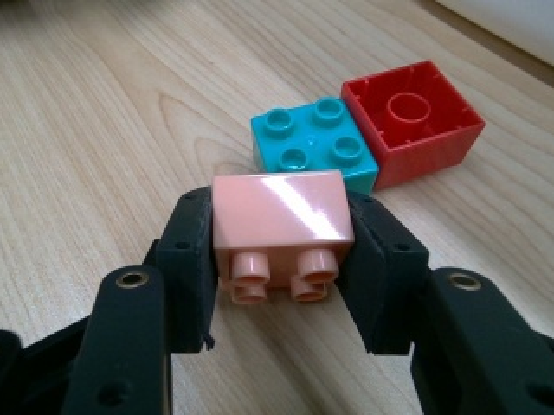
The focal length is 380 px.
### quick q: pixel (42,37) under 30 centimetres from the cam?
yes

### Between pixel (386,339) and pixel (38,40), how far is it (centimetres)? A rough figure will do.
Estimated: 21 centimetres.

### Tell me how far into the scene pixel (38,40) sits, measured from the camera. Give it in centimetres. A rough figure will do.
It's 18 centimetres away.

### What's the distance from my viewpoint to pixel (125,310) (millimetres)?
I'd say 60 millimetres.

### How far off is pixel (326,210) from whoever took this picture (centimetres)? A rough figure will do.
About 8 centimetres.

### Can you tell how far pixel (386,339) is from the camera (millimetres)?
That's 78 millimetres.

